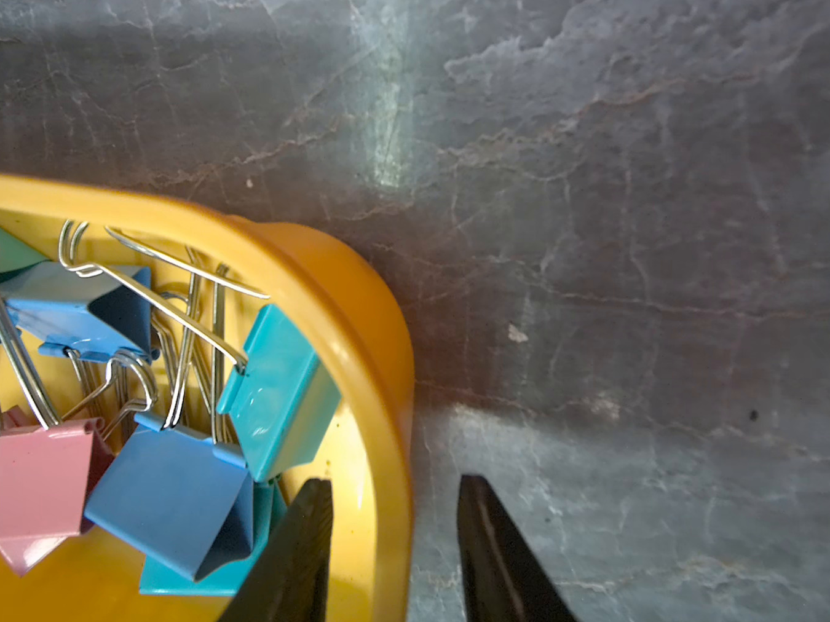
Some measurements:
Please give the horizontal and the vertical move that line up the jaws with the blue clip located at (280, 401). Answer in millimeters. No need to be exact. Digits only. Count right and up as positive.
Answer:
[-30, 8]
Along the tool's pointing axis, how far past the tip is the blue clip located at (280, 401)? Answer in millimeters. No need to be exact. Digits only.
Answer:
23
